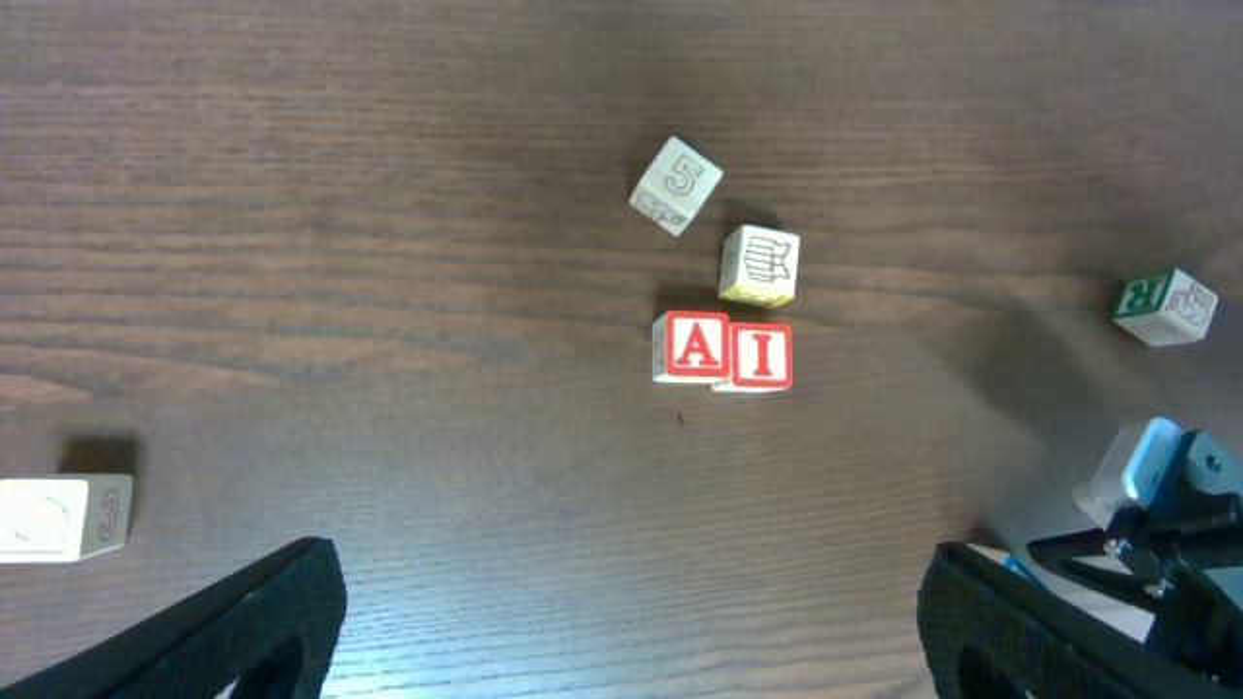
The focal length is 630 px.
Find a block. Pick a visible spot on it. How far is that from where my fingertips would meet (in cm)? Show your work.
Where the fingertips would meet: pixel (620, 574), depth ≈ 9.5 cm
Block: pixel (680, 181), depth ≈ 29.3 cm
Forward = object depth − fingertip depth = 29.3 − 9.5 = 19.8 cm
Right of the fingertips ≈ 2.6 cm
Down from the fingertips ≈ -11.2 cm
Straight-line distance = √(forward² + right² + down²) = √(19.8² + 2.6² + (-11.2)²) = 22.9 cm
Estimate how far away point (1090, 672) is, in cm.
6.1
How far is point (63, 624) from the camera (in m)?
0.25
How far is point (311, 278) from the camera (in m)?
0.29
